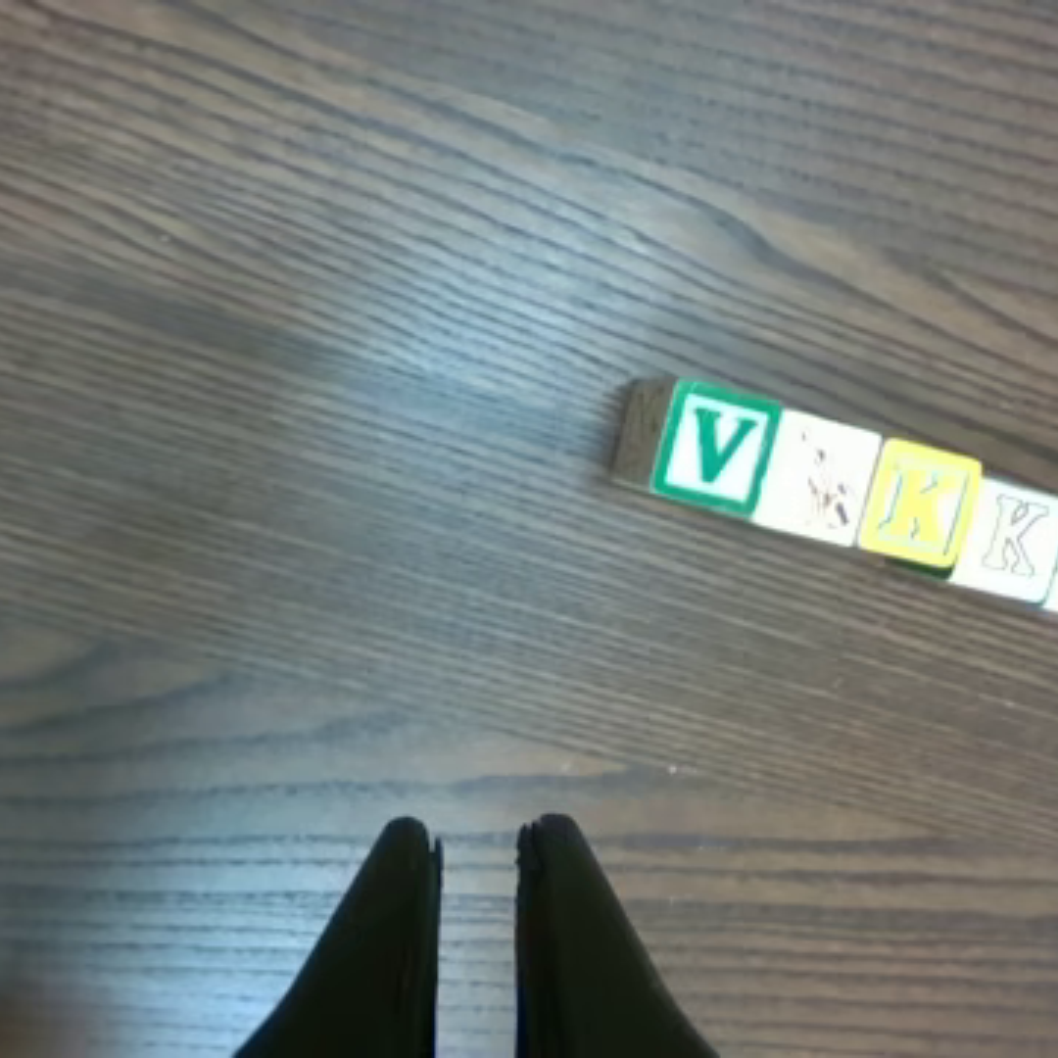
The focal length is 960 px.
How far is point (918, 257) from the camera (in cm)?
27.2
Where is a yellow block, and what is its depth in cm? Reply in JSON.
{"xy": [927, 480], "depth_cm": 24.9}
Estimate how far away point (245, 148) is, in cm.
23.9
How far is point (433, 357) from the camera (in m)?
0.254
